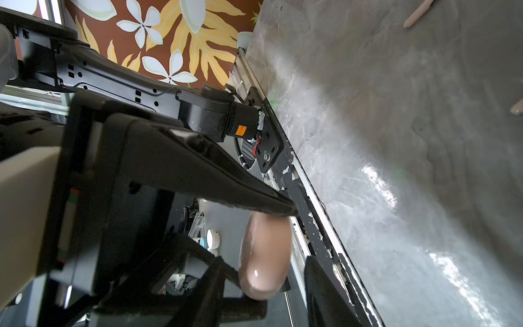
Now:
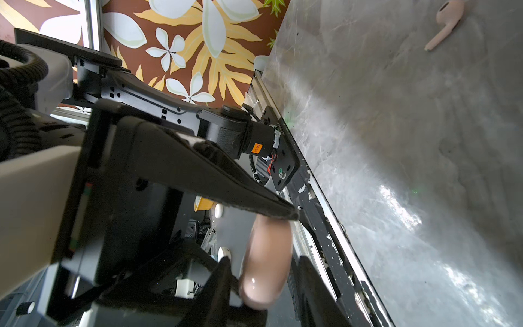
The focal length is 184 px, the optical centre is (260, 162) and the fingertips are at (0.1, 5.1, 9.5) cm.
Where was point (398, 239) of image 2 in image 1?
[372, 214]
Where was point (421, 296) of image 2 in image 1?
[390, 263]
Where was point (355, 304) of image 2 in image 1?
[333, 274]
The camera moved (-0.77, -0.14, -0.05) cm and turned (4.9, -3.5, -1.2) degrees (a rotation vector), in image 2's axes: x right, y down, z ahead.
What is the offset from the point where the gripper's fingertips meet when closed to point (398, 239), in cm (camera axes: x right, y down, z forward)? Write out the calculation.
Same point in image 1: (372, 214)
Lens distortion: small
With the camera's turn undone = (372, 214) rotated by (-4.9, 3.5, 1.2) degrees = (390, 237)
Disparity in x = 390 − 398 = -8 px, too small to triangulate
Depth ≈ 16.3 cm
Right of the camera ≈ 12.3 cm
Down from the camera ≈ 6.4 cm
From the fingertips = (right, down, depth) − fingertips = (12.3, 6.4, 16.3) − (0.1, 5.1, 9.5) = (12.2, 1.3, 6.8) cm
Between the fingers? no
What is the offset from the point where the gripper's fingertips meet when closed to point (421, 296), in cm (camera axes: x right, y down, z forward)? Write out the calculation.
Same point in image 1: (390, 263)
Lens distortion: small
With the camera's turn undone = (390, 263) rotated by (-4.9, 3.5, 1.2) degrees = (413, 293)
Disparity in x = 413 − 421 = -8 px, too small to triangulate
Depth ≈ 14.2 cm
Right of the camera ≈ 12.5 cm
Down from the camera ≈ 9.7 cm
From the fingertips = (right, down, depth) − fingertips = (12.5, 9.7, 14.2) − (0.1, 5.1, 9.5) = (12.4, 4.6, 4.7) cm
Between the fingers? no
